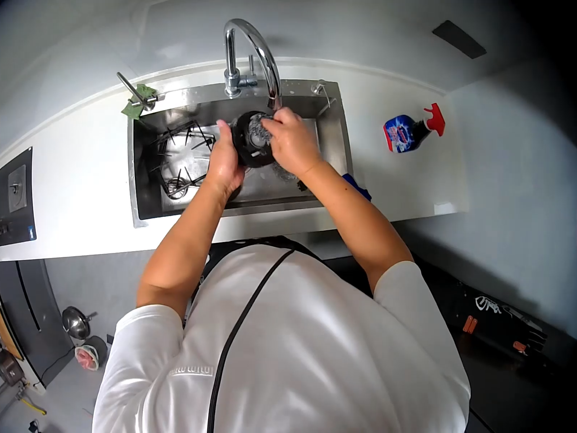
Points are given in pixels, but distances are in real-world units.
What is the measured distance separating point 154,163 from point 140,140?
0.117 meters

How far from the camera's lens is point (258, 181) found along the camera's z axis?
85.9 cm

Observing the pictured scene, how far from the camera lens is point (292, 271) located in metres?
0.343

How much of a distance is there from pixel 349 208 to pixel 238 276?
22.0cm

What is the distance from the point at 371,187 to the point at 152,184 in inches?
31.45

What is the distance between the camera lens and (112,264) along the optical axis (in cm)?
119.2

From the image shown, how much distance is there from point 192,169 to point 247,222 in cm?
36.0

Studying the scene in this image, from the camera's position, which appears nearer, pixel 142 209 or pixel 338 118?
pixel 142 209

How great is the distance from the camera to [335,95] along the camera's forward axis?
70.0 centimetres

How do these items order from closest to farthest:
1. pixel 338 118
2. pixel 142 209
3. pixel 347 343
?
pixel 347 343 < pixel 142 209 < pixel 338 118

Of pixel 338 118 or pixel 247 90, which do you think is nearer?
pixel 247 90

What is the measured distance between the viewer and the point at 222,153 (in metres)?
0.399

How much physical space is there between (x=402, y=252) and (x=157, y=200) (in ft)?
2.666

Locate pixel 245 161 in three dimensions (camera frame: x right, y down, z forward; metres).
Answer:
(-0.082, -0.111, 0.424)

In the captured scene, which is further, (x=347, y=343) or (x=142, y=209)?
(x=142, y=209)

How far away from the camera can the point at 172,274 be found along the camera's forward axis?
316 millimetres

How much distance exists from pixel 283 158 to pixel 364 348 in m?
0.349

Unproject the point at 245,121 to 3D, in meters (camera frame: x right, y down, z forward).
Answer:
(-0.085, -0.201, 0.432)

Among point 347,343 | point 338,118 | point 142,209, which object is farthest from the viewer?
point 338,118

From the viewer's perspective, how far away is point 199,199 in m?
0.384

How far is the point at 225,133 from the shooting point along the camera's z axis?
1.307 feet

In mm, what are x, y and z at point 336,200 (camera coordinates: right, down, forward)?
(87, -29, 388)

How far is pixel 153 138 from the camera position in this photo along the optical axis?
2.216 ft
